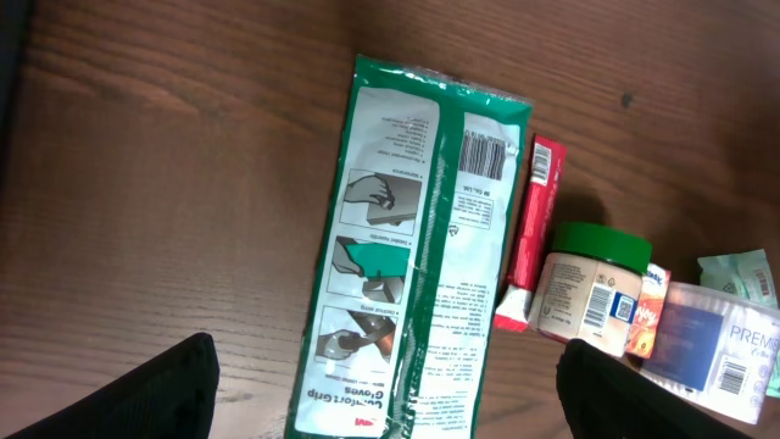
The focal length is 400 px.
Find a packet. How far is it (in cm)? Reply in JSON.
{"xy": [388, 379], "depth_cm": 26.9}
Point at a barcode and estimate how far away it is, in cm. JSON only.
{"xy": [483, 148], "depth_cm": 29.4}
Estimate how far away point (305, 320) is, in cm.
27.4
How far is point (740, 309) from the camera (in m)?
0.280
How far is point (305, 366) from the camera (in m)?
0.260
